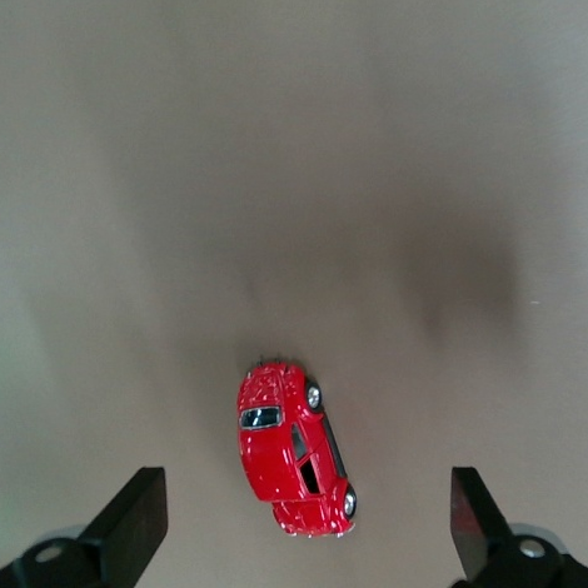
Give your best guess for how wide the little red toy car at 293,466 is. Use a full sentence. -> The little red toy car at 293,466 measures 4.2 centimeters across.
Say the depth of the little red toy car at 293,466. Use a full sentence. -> Seen from the camera, the little red toy car at 293,466 lies at a depth of 21.4 centimeters.
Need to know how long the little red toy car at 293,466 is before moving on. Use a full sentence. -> In real life, the little red toy car at 293,466 is about 8.5 centimeters long.
